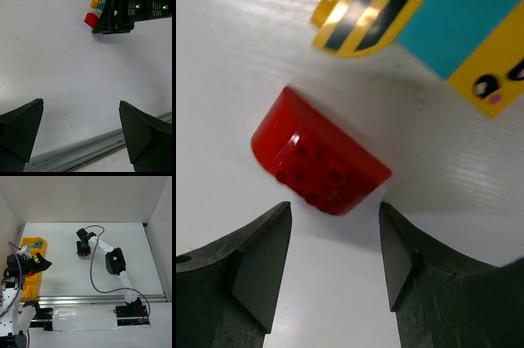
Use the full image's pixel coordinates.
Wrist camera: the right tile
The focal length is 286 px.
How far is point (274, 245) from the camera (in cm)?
11.4
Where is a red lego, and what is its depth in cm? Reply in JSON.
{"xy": [317, 163], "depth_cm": 11.7}
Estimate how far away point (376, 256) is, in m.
0.168
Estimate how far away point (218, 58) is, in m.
0.121
